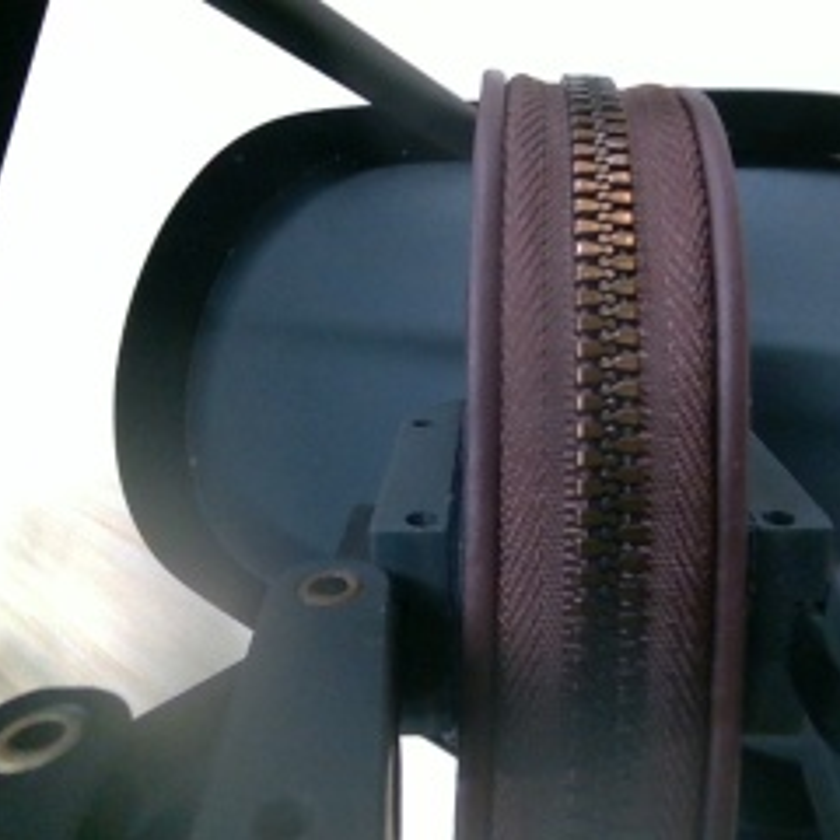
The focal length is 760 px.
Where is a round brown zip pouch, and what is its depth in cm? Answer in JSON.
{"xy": [607, 414], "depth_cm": 7.1}
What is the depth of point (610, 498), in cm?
7.1
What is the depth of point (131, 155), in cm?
34.7
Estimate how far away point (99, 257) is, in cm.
35.2
